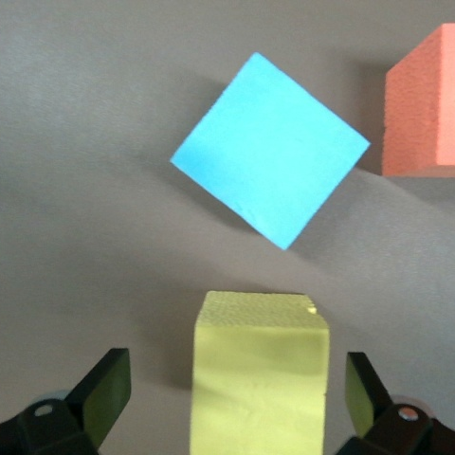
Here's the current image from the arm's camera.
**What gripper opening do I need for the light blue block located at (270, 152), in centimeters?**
6.0 centimeters

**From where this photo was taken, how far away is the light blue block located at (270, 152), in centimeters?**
15.2 centimeters

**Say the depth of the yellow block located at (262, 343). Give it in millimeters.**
151 millimeters

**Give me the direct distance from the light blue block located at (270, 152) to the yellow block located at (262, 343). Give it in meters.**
0.079 meters

